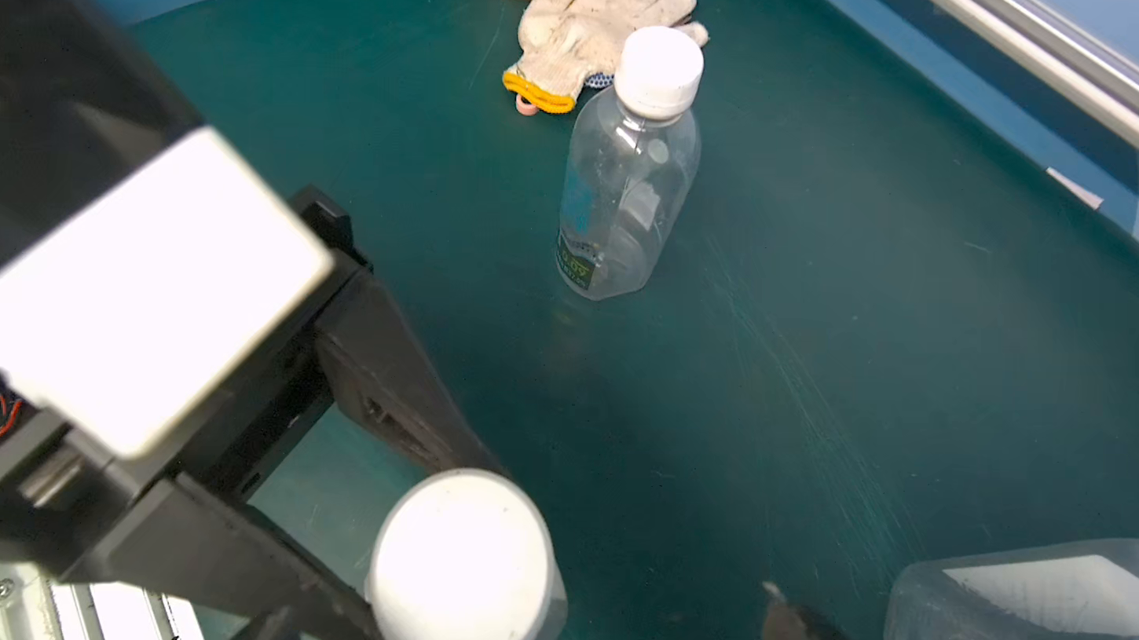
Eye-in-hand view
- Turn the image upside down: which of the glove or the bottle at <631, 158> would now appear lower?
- The glove
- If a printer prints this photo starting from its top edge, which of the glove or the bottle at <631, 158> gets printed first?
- The glove
